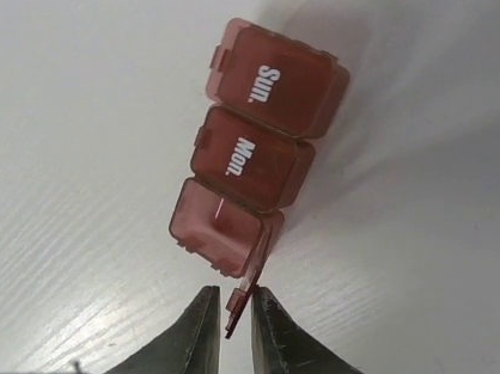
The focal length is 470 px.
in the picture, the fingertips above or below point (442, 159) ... below
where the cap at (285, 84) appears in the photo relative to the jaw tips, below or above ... above
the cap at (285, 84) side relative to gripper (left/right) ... right
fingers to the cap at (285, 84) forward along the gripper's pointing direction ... 5.1cm
